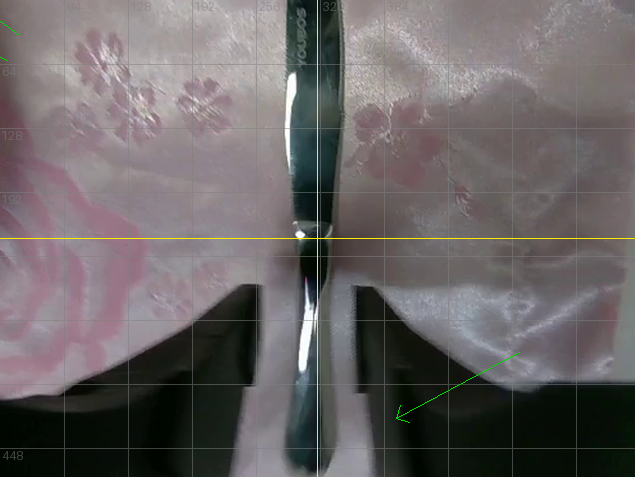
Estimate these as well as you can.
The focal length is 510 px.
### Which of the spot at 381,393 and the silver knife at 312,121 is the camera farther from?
silver knife at 312,121

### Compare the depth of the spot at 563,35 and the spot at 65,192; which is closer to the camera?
spot at 563,35

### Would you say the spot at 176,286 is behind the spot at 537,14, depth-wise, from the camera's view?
Yes

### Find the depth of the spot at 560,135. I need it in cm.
13.8

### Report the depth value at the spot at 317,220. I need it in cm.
15.6

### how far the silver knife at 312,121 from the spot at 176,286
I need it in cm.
7.4

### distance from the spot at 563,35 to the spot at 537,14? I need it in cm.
0.9

